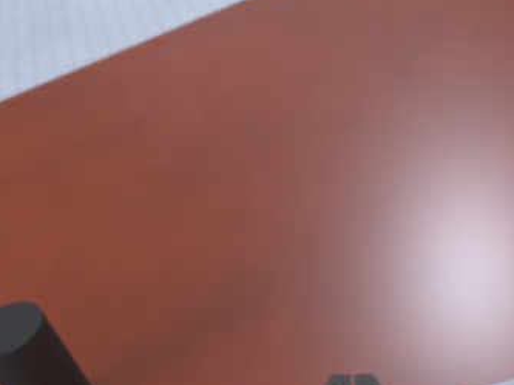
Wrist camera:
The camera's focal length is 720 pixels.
Q: With 20 cm more along my pointing direction, would I still be short of the spot at pixel <192, 181>? Answer yes or no.
A: No.
Q: How far do the fingertips need to slide left or right to match up with the cylinder @ <36, 371>? (in centimeters) A rough figure will do.
A: Left 8 cm.
Q: Is the spot at pixel <192, 181> right of the gripper or left of it?
A: Left.
Q: How far ahead along the tool axis is the spot at pixel <351, 129> from the TCP? (in centimeters) A rough figure will do.
A: 11 cm.
